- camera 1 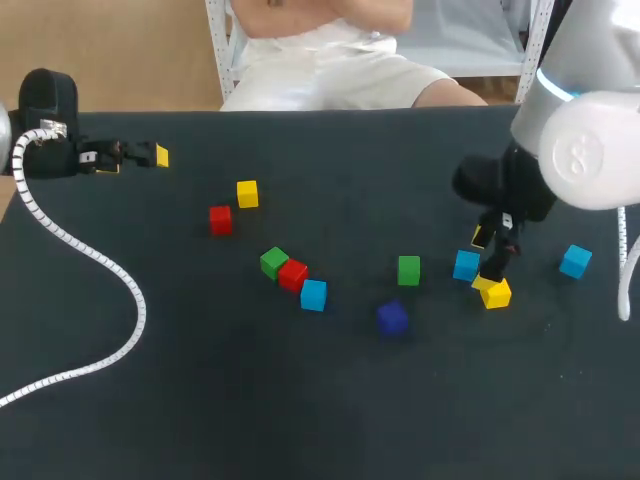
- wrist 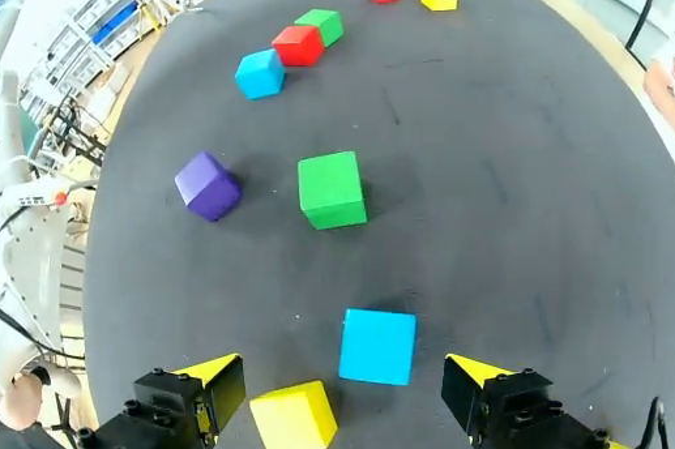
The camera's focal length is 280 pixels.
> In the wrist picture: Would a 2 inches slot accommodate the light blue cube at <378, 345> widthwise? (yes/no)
Yes
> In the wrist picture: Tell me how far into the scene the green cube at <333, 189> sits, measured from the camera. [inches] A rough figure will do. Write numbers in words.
Five inches
